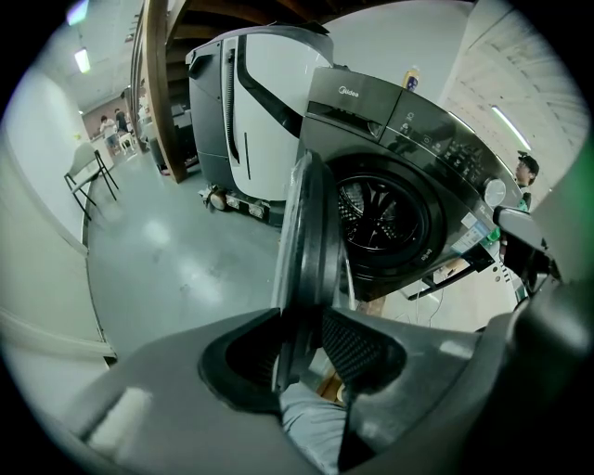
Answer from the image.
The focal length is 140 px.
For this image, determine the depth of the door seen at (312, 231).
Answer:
about 97 mm
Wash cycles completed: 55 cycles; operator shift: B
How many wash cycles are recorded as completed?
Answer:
55 cycles
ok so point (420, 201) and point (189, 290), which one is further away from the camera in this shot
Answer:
point (189, 290)
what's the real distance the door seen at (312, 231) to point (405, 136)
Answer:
about 305 mm
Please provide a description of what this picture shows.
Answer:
The picture is a wide-angle view of an indoor space in which a gripper is positioned at the open door of a dark grey washing machine, with a large white and grey wheeled machine behind it and people in the background.
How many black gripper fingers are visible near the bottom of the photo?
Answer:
Two black gripper fingers are visible.
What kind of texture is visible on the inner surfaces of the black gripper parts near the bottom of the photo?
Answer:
The inner surfaces have a fine, grid-like raised texture.
